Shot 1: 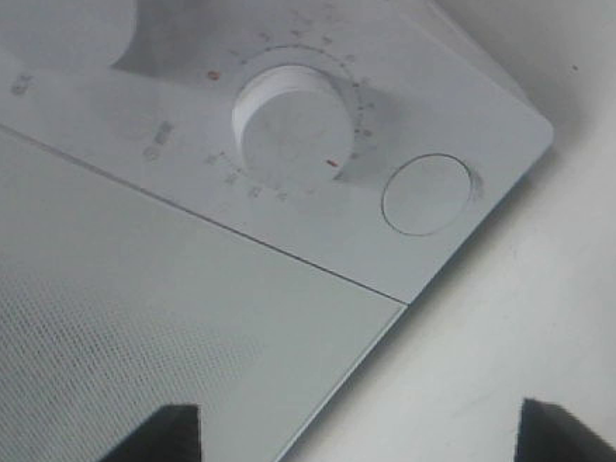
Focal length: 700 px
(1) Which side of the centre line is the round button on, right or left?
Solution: right
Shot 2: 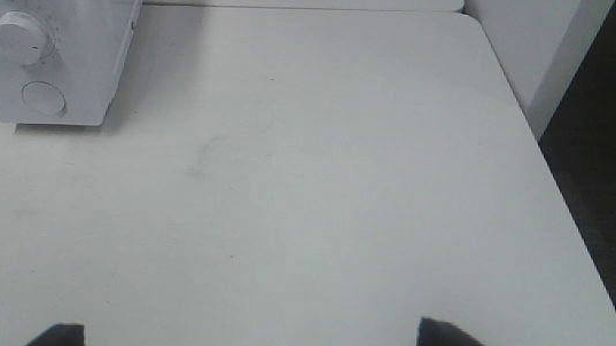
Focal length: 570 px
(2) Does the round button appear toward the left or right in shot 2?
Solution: left
